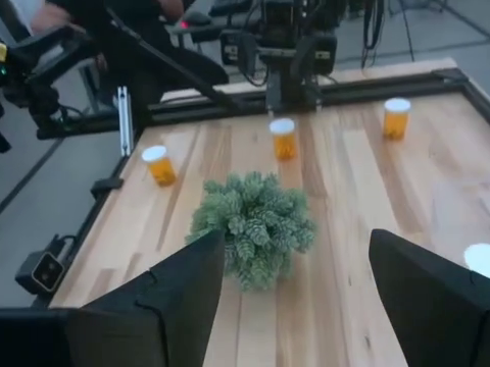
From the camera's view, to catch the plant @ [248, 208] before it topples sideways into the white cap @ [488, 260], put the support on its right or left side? right
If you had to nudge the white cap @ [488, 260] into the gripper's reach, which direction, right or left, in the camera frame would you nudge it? left
